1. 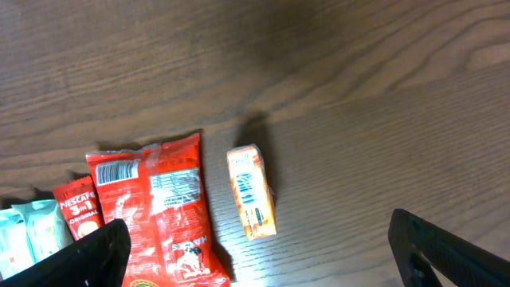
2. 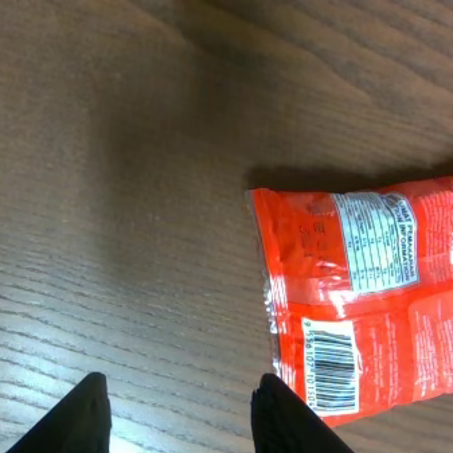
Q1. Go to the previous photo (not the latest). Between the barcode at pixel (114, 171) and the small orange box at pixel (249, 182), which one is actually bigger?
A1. The small orange box.

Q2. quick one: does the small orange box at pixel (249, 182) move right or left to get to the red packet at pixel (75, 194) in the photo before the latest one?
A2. Left.

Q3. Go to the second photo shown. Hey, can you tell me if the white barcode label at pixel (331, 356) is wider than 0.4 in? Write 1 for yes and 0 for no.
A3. 1

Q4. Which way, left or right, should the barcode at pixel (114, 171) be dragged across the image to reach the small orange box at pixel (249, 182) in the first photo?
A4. Right.

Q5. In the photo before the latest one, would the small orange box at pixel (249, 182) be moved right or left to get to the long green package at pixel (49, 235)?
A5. Left.

